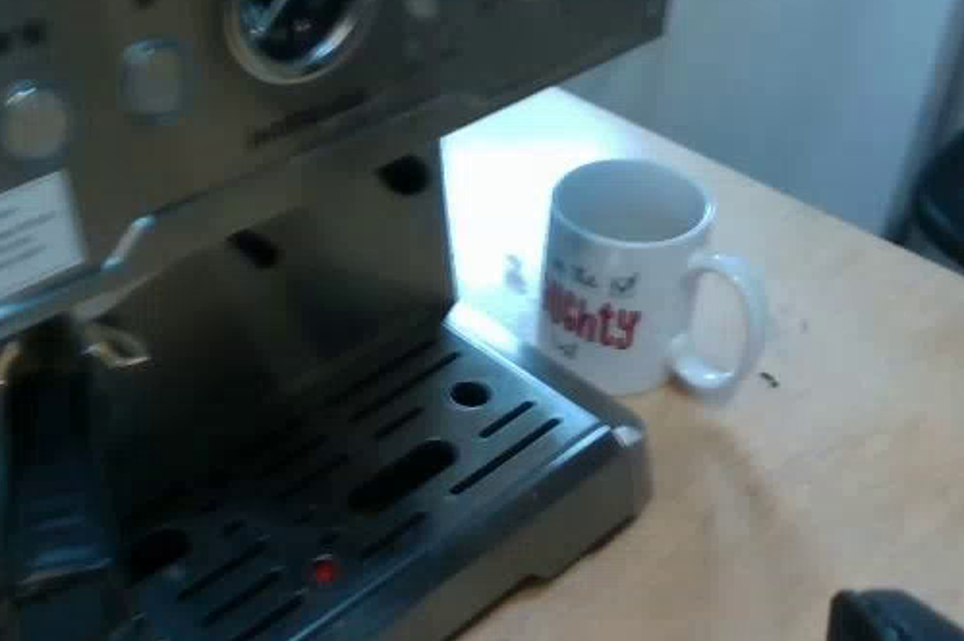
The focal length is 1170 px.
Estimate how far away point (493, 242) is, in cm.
70.5
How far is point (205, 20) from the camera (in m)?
0.268
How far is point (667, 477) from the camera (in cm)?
56.1
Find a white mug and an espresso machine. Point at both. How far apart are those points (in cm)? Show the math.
White mug: pixel (626, 257), depth ≈ 54.0 cm
Espresso machine: pixel (134, 170), depth ≈ 27.3 cm
Difference in the image plane ≈ 15.5 cm
Depth difference = 54.0 − 27.3 = 26.7 cm
Total distance = √(difference in the image plane² + depth difference²) = √(15.5² + 26.7²) = 30.9 cm
